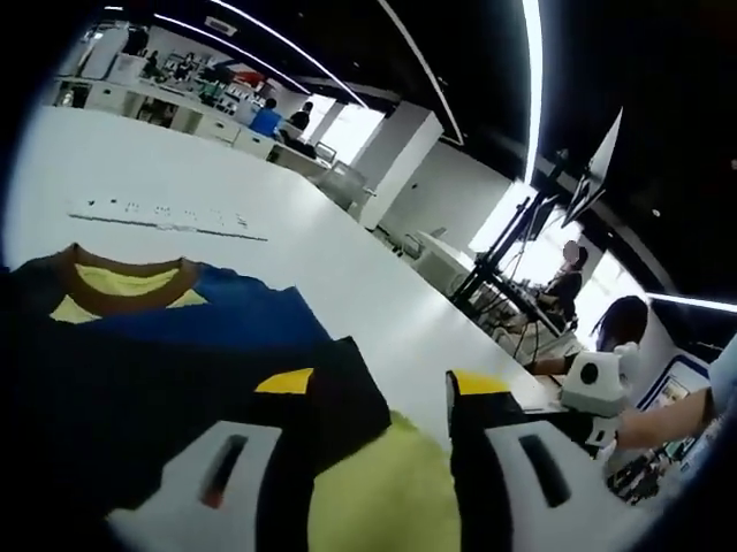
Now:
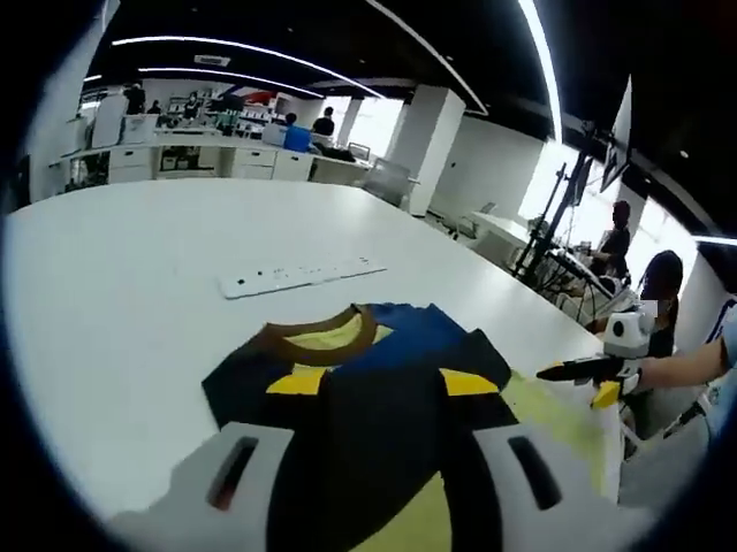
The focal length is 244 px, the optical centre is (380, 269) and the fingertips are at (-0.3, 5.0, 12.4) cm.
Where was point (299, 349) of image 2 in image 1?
[80, 281]
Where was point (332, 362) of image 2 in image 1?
[101, 311]
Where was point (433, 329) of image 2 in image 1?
[277, 320]
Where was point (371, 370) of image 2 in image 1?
[136, 341]
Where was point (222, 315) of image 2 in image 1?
[52, 227]
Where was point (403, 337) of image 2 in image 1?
[213, 313]
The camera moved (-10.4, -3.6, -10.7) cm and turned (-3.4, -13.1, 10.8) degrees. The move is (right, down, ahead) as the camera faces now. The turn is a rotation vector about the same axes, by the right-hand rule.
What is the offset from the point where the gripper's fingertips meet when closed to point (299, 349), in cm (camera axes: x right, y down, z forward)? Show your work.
Match in image 1: (80, 281)
Lens distortion: too large to triangulate
Estimated depth ~ 21.4 cm
Right of the camera ~ -7.7 cm
Down from the camera ~ 7.6 cm
Offset = (right, down, depth) - fingertips = (-7.7, 7.6, 21.4) - (-0.3, 5.0, 12.4) = (-7.4, 2.6, 9.0) cm
Would the fingertips close on that exact spot? no
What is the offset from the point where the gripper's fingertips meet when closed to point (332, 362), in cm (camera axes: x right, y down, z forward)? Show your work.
Match in image 1: (101, 311)
Lens distortion: too large to triangulate
Estimated depth ~ 21.6 cm
Right of the camera ~ -4.6 cm
Down from the camera ~ 8.9 cm
Offset = (right, down, depth) - fingertips = (-4.6, 8.9, 21.6) - (-0.3, 5.0, 12.4) = (-4.3, 3.9, 9.2) cm
Would the fingertips close on that exact spot? no
